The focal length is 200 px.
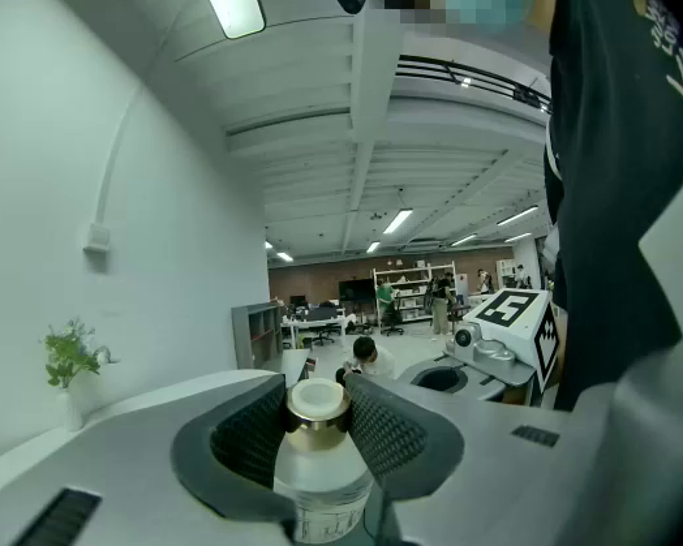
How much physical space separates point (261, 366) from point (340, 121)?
2.32 m

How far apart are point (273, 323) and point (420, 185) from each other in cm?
309.7

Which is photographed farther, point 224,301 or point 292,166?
point 292,166

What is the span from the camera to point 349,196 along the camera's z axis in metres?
3.22

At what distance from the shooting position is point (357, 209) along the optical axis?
3.35 m

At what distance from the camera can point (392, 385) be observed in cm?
9.3

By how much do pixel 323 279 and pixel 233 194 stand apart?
150.14 inches

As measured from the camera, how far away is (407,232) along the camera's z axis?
5.18 meters

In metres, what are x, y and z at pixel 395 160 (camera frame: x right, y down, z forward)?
(0.737, -1.471, 2.405)

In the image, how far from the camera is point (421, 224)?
4816mm

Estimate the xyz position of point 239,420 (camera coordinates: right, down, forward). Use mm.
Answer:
(-40, 60, 60)

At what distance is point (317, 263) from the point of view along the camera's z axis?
5279mm

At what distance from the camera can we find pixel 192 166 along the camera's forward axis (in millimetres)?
970

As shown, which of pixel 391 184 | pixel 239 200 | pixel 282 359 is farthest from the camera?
pixel 391 184

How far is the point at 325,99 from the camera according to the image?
1.34 meters

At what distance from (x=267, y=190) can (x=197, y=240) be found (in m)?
1.92

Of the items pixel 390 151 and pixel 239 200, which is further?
pixel 390 151

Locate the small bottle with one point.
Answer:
(317,471)
